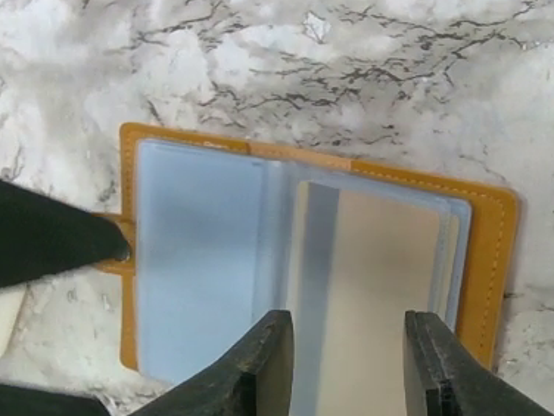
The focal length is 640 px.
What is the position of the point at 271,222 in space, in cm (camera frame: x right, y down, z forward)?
(-0.1, 0.5, 22.2)

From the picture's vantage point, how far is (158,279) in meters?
0.25

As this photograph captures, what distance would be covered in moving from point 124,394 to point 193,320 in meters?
0.10

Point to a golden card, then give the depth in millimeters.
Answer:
[374,314], 200 millimeters

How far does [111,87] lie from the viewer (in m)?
0.30

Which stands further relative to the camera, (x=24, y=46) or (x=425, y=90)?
(x=24, y=46)

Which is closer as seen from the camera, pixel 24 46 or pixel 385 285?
pixel 385 285

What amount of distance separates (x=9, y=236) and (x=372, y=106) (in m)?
0.11

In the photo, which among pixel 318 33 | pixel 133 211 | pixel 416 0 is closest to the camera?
pixel 416 0

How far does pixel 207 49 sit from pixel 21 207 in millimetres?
105

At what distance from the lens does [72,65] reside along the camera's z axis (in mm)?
314

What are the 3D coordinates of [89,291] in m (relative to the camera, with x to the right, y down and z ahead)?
(-0.090, 0.041, 0.328)

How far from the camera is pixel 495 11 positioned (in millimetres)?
174

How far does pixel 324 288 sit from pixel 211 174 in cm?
5.8

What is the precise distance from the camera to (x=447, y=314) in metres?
0.18

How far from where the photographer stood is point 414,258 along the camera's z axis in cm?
18.9

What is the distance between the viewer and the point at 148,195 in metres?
0.25

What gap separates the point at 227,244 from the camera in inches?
9.14
